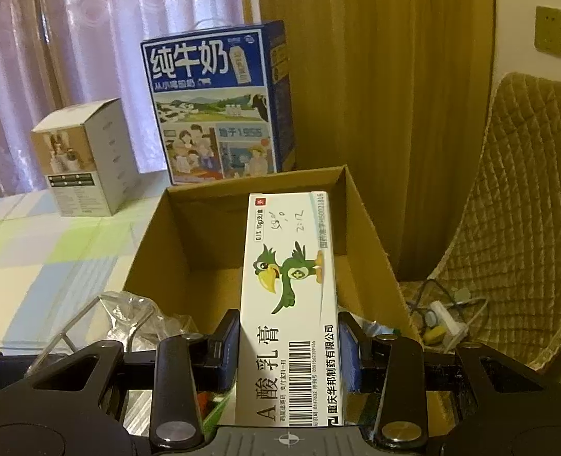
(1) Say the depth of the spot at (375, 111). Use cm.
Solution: 76.1 centimetres.
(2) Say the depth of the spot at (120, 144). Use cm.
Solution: 66.8 centimetres.
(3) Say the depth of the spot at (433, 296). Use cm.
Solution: 84.1 centimetres.
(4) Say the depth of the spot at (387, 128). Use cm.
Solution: 78.4 centimetres.
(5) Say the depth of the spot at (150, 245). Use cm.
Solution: 36.8 centimetres.
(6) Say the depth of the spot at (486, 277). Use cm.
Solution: 74.5 centimetres.
